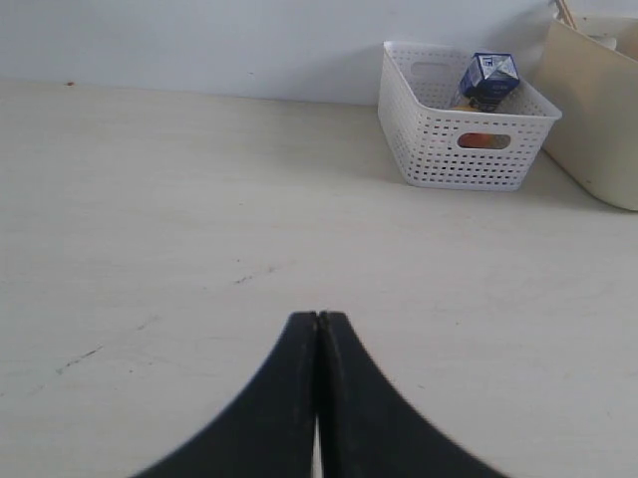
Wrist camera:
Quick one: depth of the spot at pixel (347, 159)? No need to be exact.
Approximately 547 mm.

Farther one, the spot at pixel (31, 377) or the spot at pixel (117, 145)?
The spot at pixel (117, 145).

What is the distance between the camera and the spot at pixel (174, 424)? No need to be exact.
Approximately 277 mm.

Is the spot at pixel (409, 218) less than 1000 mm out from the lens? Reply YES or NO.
YES.

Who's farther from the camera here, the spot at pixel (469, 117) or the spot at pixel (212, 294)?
The spot at pixel (469, 117).

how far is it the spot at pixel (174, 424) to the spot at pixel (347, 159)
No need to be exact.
Approximately 344 mm.

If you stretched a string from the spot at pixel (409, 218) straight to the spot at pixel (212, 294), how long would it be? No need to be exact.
Approximately 202 mm.

